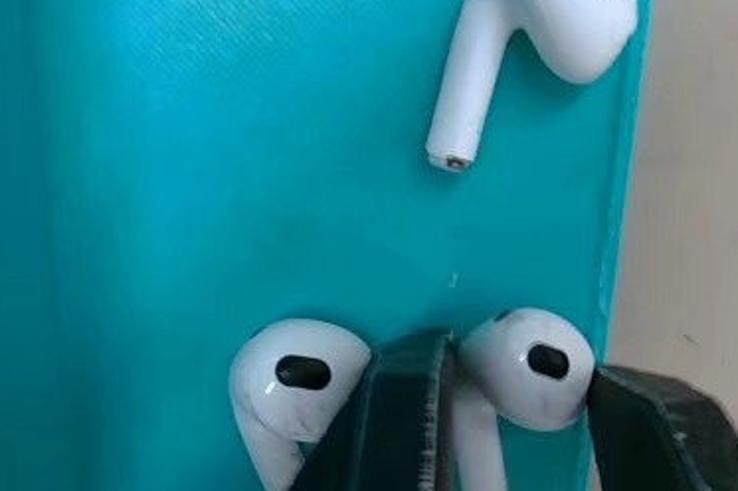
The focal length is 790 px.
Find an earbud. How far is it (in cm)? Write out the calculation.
Location: (293, 375)
Edges: (246, 446), (328, 323)
Size in pixels = sqrt((328 - 246)^2 + (446 - 323)^2) = 148 px
True size ≈ 1.9 cm
Distance = focal length * true size / size in pixels = 790 * 1.9 / 148 = 10.1 cm
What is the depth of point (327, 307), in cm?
10.6
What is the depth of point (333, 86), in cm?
9.9
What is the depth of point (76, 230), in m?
0.100
